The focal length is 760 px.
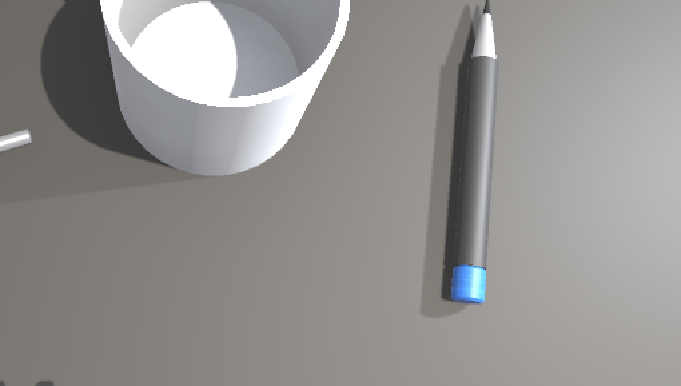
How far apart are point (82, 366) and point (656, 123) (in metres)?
0.268

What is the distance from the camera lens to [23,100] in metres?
0.293

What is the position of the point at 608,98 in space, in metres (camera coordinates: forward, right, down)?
(0.352, 0.121, -0.043)

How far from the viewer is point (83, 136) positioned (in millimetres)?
295

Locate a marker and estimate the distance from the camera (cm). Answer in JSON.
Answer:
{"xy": [476, 168], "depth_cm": 31.5}

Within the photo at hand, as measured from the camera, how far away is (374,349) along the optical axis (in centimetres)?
30.2

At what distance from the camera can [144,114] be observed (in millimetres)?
256

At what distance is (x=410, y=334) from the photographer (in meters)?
0.307

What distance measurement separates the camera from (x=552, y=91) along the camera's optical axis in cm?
34.6

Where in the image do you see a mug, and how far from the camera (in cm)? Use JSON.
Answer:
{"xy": [212, 16], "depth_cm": 31.5}

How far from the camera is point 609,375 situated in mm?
321

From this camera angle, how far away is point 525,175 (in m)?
0.334

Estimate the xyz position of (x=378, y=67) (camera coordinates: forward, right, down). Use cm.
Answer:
(33.0, 1.6, -5.5)
